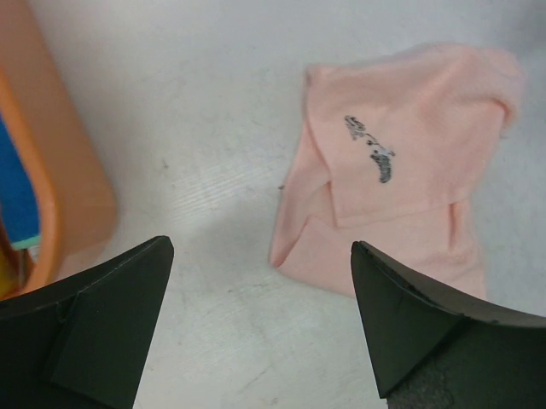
how far forward along the gripper's pointing direction is the towel seen at <401, 170> relative to the finger tips
Use a full sentence.
The fingertips would draw even with the towel seen at <401, 170> after a forward move of 18.9 centimetres.

Give me the side offset to the towel seen at <401, 170>, measured from the fingertips. Use a full sentence.
With respect to the gripper tips, the lateral displacement of the towel seen at <401, 170> is 14.7 centimetres to the right.

